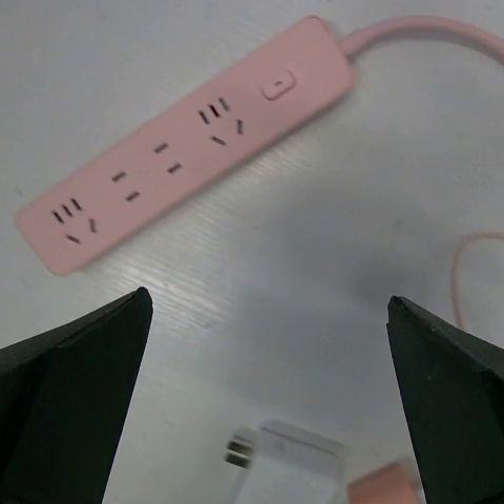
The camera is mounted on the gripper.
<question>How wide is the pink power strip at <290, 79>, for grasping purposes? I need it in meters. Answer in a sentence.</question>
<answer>The pink power strip at <290, 79> has a width of 0.045m.</answer>
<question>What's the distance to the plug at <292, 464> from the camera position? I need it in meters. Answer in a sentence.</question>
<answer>The plug at <292, 464> lies at roughly 0.255m from the camera.</answer>
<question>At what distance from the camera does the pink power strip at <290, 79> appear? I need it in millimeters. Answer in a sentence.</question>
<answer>From the lens, the pink power strip at <290, 79> is about 219mm away.</answer>
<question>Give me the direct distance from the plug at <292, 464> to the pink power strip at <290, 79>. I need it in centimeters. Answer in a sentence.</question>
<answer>The vector from the plug at <292, 464> to the pink power strip at <290, 79> has a length of 22.7cm.</answer>
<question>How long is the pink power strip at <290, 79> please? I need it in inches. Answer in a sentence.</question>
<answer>In the real world, the longest dimension of the pink power strip at <290, 79> is about 8.0in.</answer>
